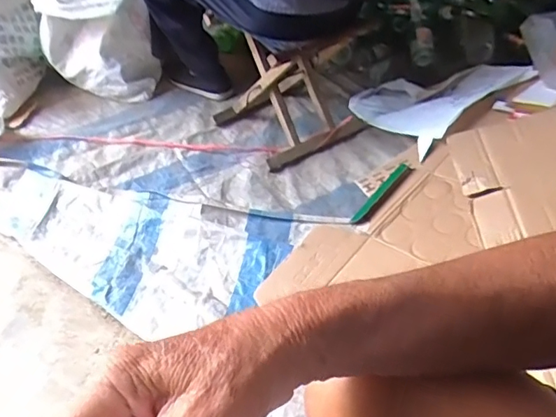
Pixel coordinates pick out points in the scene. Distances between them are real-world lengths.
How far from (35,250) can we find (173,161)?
43.5 centimetres

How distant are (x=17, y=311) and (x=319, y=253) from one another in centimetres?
63.9

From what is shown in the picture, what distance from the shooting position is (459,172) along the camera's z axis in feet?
3.66

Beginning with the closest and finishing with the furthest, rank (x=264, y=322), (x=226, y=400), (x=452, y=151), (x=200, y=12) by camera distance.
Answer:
(x=226, y=400) < (x=264, y=322) < (x=452, y=151) < (x=200, y=12)

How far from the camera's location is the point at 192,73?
166.8cm

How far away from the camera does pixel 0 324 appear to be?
101.5 centimetres

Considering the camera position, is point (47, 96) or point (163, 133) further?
point (47, 96)

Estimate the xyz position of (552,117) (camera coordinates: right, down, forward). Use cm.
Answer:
(60.7, -19.6, 117.0)

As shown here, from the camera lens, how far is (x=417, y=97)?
1493 millimetres

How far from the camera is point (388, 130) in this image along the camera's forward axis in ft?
4.54

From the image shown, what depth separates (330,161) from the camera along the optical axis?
1340 mm

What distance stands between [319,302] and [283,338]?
28 mm

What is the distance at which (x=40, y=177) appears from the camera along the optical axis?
51.43 inches

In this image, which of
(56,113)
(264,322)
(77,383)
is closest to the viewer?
(264,322)

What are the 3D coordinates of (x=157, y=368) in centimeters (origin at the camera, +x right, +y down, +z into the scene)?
(-5.7, 7.7, 23.6)

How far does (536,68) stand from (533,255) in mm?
1192

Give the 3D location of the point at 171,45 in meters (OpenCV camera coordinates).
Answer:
(-0.328, -0.492, 1.622)

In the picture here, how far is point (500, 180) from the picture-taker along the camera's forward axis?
1.05m

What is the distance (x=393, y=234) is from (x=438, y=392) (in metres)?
0.78

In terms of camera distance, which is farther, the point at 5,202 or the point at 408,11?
the point at 408,11

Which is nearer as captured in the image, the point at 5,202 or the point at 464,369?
the point at 464,369

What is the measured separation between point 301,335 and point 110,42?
5.210 feet

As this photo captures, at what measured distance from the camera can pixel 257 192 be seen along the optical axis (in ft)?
4.20
